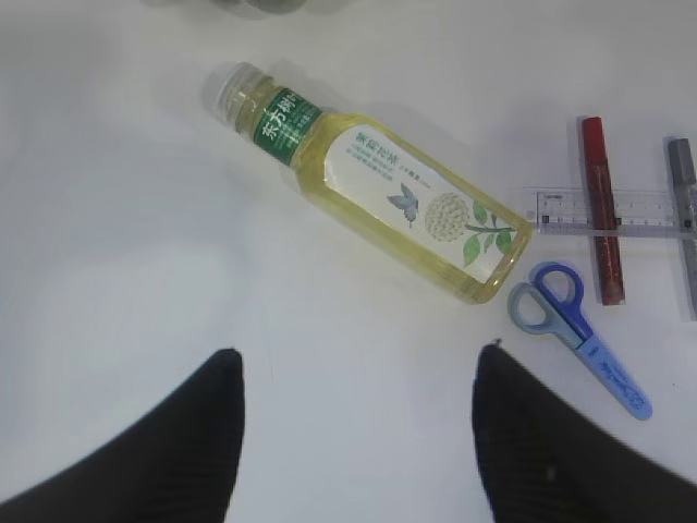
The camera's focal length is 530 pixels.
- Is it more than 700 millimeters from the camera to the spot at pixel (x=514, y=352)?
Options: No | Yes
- No
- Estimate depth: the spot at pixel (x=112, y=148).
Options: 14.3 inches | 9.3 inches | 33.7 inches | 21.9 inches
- 14.3 inches
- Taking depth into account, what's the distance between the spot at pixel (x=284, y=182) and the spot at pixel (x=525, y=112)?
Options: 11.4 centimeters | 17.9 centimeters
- 17.9 centimeters
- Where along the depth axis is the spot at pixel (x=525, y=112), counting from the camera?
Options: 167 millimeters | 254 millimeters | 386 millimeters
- 386 millimeters
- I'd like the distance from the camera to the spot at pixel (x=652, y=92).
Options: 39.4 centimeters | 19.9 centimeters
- 39.4 centimeters
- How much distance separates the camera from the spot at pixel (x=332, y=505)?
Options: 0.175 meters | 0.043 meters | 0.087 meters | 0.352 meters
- 0.352 meters
